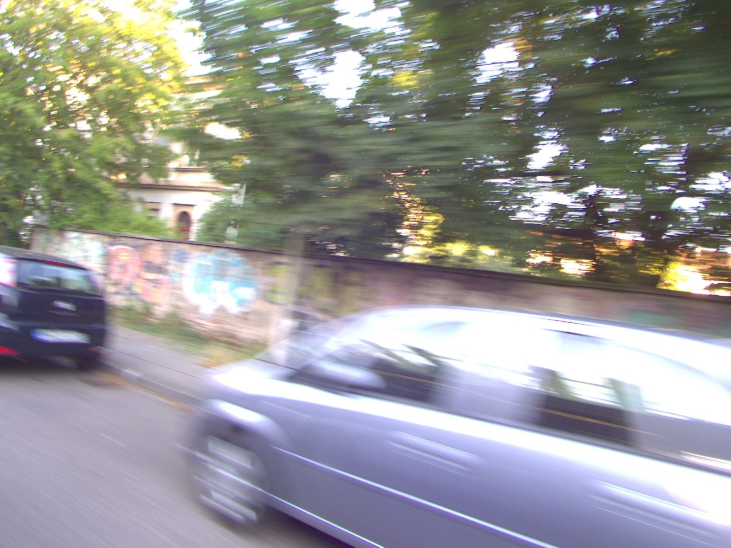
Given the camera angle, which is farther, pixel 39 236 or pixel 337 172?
pixel 39 236

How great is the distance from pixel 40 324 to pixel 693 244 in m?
9.29

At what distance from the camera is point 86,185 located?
553 inches

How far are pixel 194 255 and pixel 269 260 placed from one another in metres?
2.30

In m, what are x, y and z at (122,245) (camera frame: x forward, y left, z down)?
(11.91, 6.43, -0.72)

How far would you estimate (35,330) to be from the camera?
5198 millimetres

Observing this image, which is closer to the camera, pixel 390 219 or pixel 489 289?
pixel 489 289

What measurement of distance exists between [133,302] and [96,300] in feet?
18.0

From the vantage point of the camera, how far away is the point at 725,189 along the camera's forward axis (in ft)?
13.8

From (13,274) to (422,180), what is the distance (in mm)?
4988

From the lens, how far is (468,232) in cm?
597

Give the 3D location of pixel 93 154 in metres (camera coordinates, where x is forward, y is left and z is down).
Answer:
(14.07, 8.47, -3.58)

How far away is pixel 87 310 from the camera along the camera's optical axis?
583cm

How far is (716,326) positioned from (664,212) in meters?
2.17

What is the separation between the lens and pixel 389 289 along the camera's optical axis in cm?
781

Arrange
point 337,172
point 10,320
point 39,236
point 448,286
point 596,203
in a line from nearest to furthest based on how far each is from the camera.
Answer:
point 10,320 < point 337,172 < point 448,286 < point 596,203 < point 39,236

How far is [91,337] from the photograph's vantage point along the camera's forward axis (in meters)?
5.79

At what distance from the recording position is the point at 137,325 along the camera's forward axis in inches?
420

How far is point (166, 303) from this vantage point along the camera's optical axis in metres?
10.7

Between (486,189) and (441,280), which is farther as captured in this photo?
(441,280)

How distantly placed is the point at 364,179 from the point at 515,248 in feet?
7.19

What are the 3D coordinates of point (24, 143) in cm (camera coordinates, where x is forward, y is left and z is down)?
(1341, 1013, -372)

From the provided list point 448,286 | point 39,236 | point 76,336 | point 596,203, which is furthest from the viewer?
point 39,236
